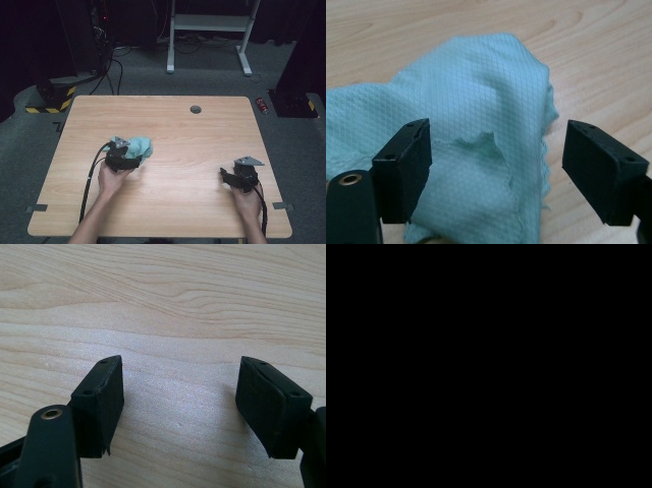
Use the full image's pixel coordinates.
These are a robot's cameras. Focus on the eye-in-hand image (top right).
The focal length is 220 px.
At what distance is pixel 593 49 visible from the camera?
19.5cm

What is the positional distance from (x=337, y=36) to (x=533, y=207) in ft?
0.641

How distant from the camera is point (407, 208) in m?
0.069

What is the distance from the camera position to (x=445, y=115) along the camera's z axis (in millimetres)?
123

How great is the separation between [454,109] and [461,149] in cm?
2.6

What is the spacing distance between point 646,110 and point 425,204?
16.5 centimetres

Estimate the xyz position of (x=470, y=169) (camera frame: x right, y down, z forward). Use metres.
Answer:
(-0.009, 0.023, 0.108)

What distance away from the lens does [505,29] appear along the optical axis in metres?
0.198

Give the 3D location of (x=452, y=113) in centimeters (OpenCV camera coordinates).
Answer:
(-2.1, -0.5, 12.5)

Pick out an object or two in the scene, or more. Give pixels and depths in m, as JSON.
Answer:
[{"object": "cloth", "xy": [474, 101], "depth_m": 0.137}]

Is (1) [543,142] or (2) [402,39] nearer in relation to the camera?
(1) [543,142]

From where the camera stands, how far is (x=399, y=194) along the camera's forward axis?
6.5 centimetres

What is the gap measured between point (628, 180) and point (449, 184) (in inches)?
2.69

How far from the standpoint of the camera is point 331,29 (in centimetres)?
17.6

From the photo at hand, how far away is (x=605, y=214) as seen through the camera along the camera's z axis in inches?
2.87

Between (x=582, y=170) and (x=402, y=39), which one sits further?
(x=402, y=39)

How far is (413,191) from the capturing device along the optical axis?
2.93 inches

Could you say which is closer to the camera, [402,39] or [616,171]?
[616,171]
